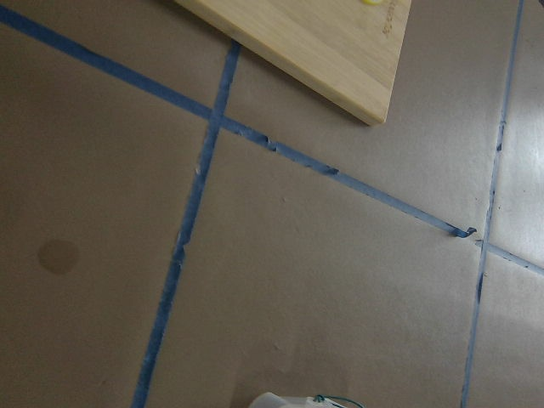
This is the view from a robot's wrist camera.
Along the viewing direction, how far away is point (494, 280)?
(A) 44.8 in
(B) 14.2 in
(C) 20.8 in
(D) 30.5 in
(C) 20.8 in
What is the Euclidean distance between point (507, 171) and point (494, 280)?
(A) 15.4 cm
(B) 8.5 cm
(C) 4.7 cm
(A) 15.4 cm
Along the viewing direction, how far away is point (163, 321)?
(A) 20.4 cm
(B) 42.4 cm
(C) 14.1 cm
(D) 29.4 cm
(D) 29.4 cm
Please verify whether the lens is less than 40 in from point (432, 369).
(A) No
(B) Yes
(B) Yes
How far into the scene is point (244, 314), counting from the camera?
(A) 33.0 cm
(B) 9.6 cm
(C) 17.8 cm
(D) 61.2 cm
(A) 33.0 cm
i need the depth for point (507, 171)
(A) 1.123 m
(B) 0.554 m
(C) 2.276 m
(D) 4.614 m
(B) 0.554 m
